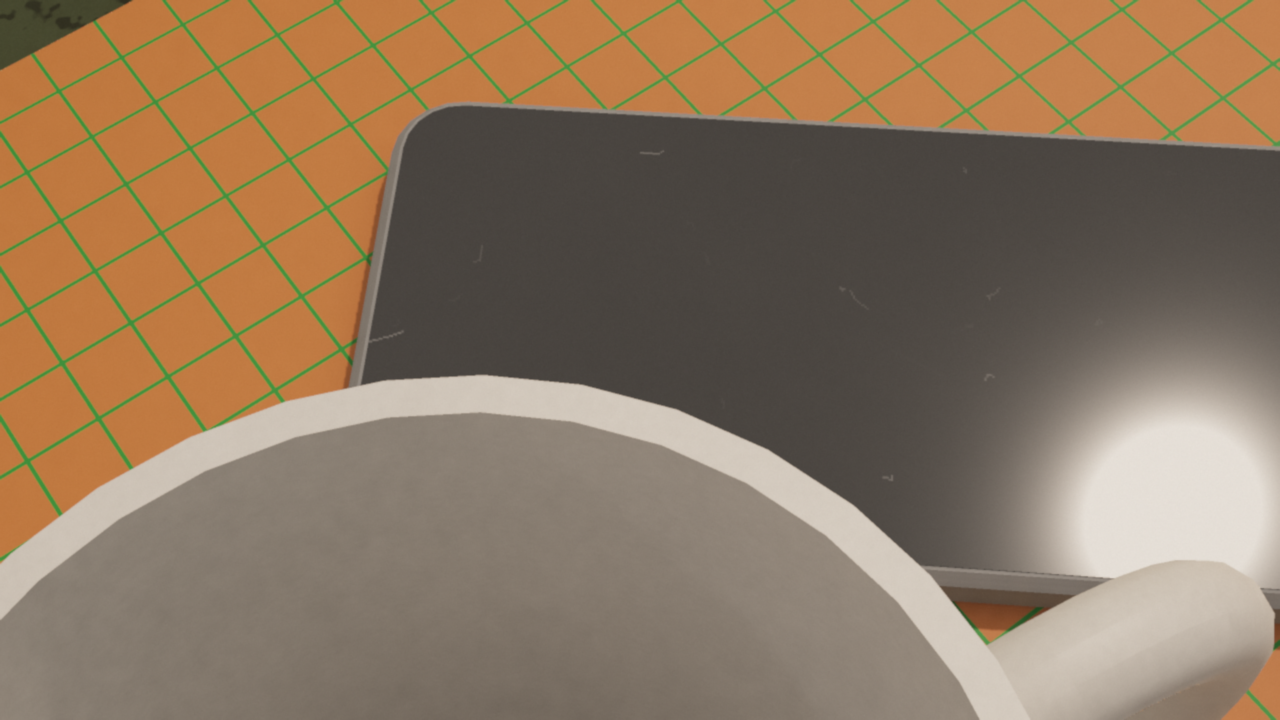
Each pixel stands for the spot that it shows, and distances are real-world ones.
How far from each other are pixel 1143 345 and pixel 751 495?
12.8 cm

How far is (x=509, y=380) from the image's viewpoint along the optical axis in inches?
4.82

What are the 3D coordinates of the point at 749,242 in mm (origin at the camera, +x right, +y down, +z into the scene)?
(16, -17, 240)

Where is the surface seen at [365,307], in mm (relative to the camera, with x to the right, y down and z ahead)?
(-39, -7, 237)

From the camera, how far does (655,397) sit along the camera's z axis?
228 mm

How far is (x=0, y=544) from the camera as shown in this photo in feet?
0.748

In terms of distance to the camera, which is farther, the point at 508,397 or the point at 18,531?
the point at 18,531

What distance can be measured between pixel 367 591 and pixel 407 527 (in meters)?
0.012

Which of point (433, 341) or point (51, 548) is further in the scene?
point (433, 341)

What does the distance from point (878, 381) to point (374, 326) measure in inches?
2.74

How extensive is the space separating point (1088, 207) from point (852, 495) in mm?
58

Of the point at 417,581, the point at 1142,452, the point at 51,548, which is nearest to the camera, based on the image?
the point at 51,548

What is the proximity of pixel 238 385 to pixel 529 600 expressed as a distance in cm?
9.9

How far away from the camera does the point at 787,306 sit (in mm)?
235

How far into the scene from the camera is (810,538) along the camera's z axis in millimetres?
118

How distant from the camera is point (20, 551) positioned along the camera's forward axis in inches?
4.58

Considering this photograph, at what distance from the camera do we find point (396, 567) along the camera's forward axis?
144 mm

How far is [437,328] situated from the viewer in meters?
0.234

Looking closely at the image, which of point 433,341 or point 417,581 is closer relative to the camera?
point 417,581

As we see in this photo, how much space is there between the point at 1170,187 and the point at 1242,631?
0.404 ft

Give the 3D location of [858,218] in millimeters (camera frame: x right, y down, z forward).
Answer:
(31, -20, 242)

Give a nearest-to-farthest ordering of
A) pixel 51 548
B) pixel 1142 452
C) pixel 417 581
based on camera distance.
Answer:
pixel 51 548
pixel 417 581
pixel 1142 452

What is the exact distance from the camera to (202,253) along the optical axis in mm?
250
